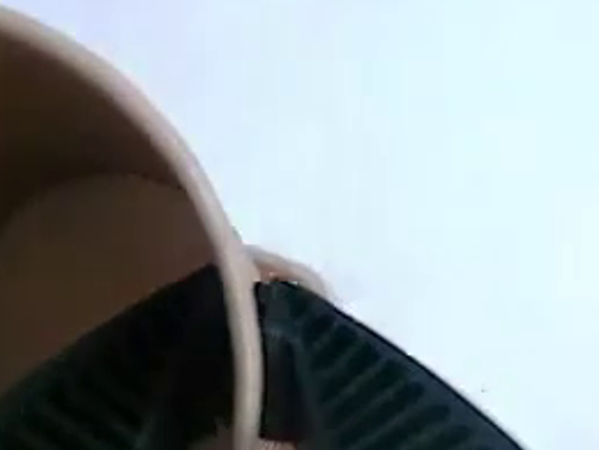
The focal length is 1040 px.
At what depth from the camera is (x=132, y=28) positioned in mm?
400

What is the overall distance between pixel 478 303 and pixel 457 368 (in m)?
0.026

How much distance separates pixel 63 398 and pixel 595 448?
29.2 centimetres

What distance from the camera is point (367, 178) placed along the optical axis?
15.38 inches

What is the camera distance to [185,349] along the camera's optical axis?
0.120m

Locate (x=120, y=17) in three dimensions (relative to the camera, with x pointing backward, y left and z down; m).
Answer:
(-0.402, 0.069, -0.081)

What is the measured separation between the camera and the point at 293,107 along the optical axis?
39.7cm

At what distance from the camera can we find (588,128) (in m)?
0.414

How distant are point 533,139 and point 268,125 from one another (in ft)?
0.347

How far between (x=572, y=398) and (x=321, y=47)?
0.163 metres

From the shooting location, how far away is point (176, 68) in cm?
39.7

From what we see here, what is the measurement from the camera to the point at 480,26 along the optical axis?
1.394 feet

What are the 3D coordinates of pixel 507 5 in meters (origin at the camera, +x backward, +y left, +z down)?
(-0.431, -0.088, -0.092)

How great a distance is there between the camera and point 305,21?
41.3 centimetres

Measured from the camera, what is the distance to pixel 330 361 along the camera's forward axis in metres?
0.117

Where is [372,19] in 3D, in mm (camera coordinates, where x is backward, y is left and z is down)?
(-419, -30, -84)

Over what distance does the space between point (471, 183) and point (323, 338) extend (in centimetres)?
28.3
